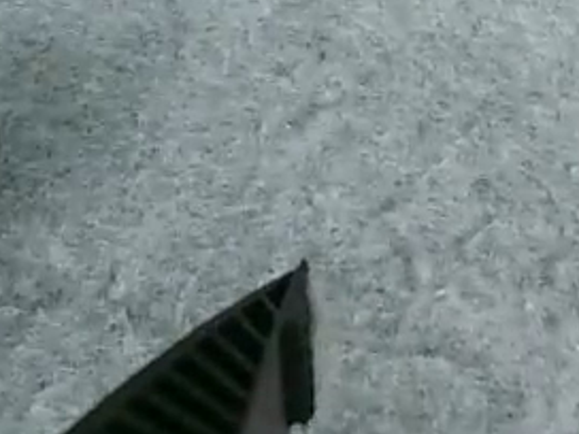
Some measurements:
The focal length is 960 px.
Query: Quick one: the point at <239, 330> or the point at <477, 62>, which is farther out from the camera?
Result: point at <477, 62>
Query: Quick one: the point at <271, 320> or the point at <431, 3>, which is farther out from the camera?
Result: point at <431, 3>
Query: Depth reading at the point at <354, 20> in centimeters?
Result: 31
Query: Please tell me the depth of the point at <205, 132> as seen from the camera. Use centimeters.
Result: 27
